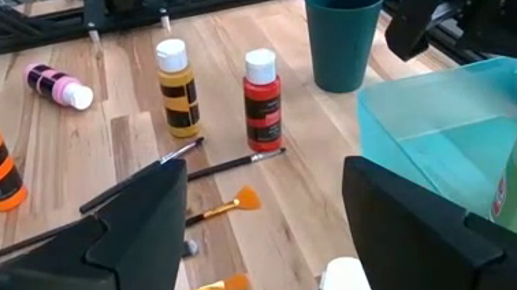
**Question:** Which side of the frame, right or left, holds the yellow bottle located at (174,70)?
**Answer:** left

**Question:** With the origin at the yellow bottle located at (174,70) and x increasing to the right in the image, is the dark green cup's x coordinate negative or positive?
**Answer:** positive

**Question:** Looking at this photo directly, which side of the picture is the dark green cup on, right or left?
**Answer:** right

